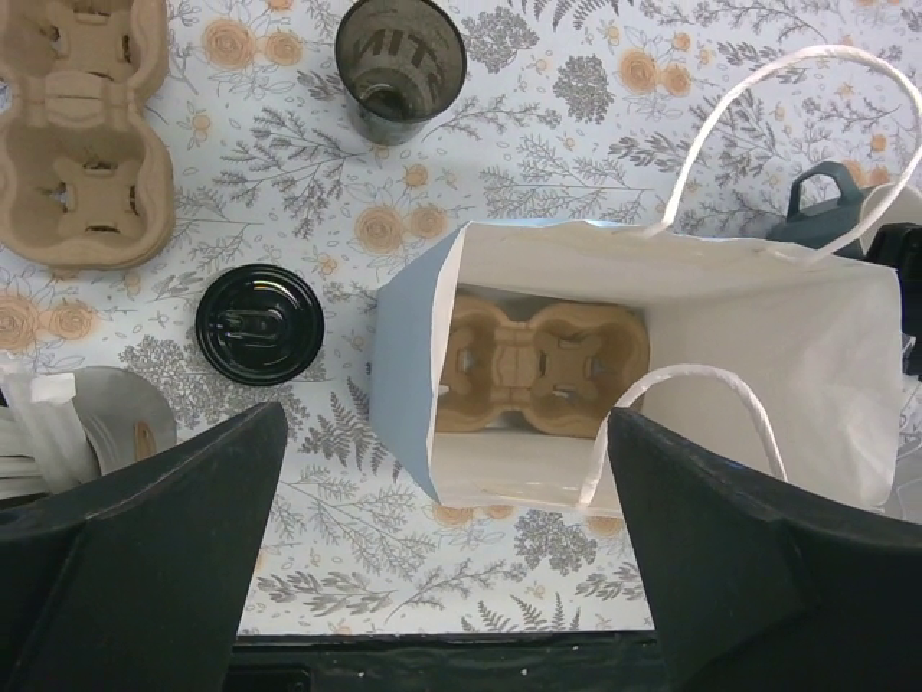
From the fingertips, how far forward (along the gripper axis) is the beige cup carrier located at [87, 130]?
10.3 in.
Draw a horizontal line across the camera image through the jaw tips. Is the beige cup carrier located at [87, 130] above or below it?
Above.
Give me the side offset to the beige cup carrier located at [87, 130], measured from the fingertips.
Left: 9.4 in.
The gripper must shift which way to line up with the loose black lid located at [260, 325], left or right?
Left.
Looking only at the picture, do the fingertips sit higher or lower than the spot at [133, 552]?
Higher.
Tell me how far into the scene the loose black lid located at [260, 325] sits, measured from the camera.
16.6 in.
